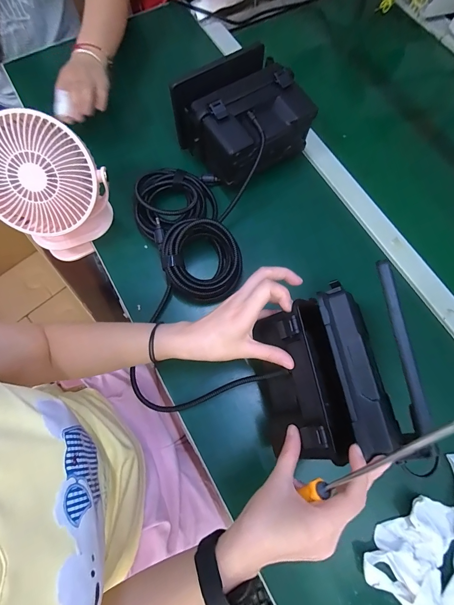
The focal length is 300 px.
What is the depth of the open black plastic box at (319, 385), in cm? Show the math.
Edge pixels: (292, 306), (346, 463)
Physical size ≈ 19.1 cm
Size in the image = sqrt((346 - 292)^2 + (463 - 306)^2) = 166 px
Distance = focal length * physical size / size in the image = 300 * 19.1 / 166 = 34.5 cm
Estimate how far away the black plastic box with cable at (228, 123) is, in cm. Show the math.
Edge pixels: (181, 148), (298, 84)
Physical size ≈ 21.4 cm
Size in the image = sqrt((298 - 181)^2 + (148 - 84)^2) = 133 px
Distance = focal length * physical size / size in the image = 300 * 21.4 / 133 = 48.3 cm
